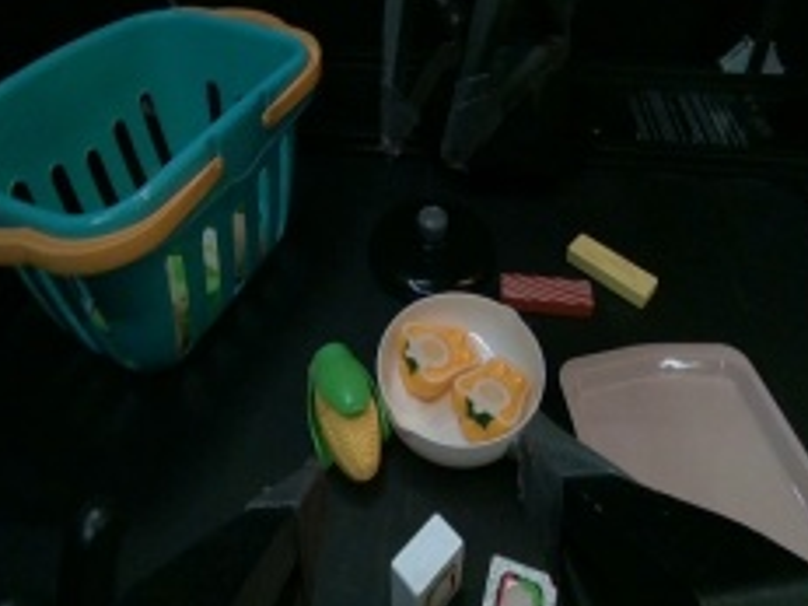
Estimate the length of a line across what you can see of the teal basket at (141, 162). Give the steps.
True span ≈ 29.3 cm
Opposite edges: (86, 344), (161, 12)
Span in pixels = √((161 − 86)² + (344 − 12)²) = 340 px
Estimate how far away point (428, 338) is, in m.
0.433
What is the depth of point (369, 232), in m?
0.553
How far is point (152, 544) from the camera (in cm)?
36.4
